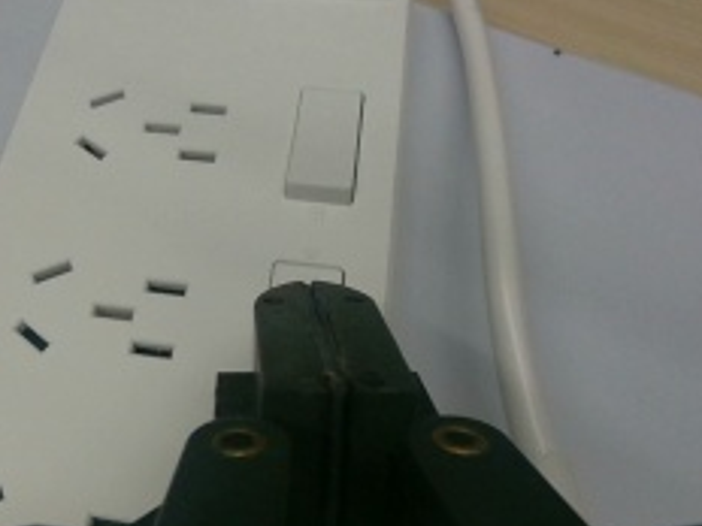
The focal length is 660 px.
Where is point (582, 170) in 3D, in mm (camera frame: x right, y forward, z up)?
(55, 170, 22)

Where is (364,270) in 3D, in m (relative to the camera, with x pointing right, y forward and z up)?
(0.002, 0.123, -0.002)

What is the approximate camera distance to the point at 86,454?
10.3 cm

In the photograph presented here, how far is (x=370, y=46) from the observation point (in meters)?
0.153

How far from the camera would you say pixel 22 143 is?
0.441 ft

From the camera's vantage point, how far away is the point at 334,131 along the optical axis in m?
0.140

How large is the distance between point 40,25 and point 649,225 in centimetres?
17.0

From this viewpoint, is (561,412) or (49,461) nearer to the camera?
(49,461)

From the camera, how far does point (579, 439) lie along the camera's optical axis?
0.137m

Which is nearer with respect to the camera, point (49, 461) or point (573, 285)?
point (49, 461)

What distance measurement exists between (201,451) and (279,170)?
7.8 centimetres

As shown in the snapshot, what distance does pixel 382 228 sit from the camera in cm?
13.0

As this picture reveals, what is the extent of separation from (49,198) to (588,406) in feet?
0.388

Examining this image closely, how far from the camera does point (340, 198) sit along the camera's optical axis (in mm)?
132

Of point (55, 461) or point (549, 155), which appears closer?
point (55, 461)

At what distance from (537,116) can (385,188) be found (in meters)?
0.062

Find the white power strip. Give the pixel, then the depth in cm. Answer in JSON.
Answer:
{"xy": [189, 225], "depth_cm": 12.7}

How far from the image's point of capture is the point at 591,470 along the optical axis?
13.5 cm
